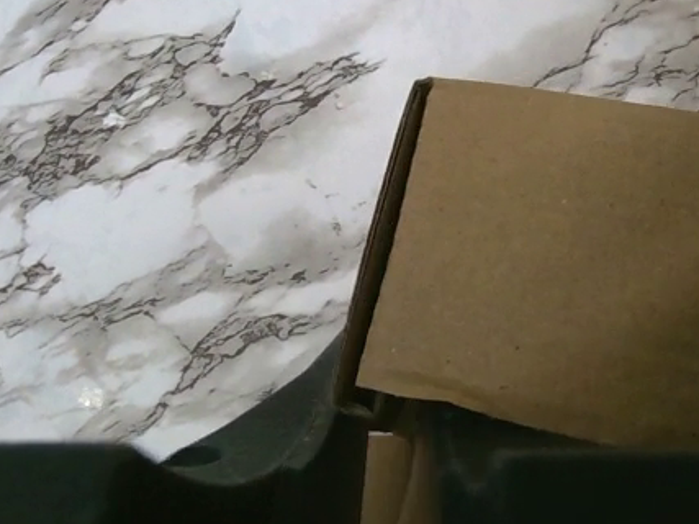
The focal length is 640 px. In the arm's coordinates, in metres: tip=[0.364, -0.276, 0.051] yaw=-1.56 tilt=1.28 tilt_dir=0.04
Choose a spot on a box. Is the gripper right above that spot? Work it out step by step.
Box: pixel (599, 271)
Spot straight below the gripper: (411, 371)
Error right in the image ≈ 0.037 m
Error up in the image ≈ -0.009 m (as if seen from straight overhead; perspective puts the point's pixel above the landing spot)
Image right, in the arm's axes = (cos(yaw), sin(yaw)) = (cos(-1.56), sin(-1.56)) = (0.011, -1.000)
Image up, in the arm's axes = (-sin(yaw), cos(yaw)) = (1.000, 0.011)
Move = error right × image right + error up × image up = 0.037 × (0.011, -1.000) + (-0.009) × (1.000, 0.011) = (-0.009, -0.037) m
New position = tip + move = (0.364, -0.276) + (-0.009, -0.037) = (0.355, -0.313) m
Distance to move = √((-0.009)² + (-0.037)²) = 0.038 m
Lined up (within 0.02 m)? 0.038 ≥ 0.02, so no
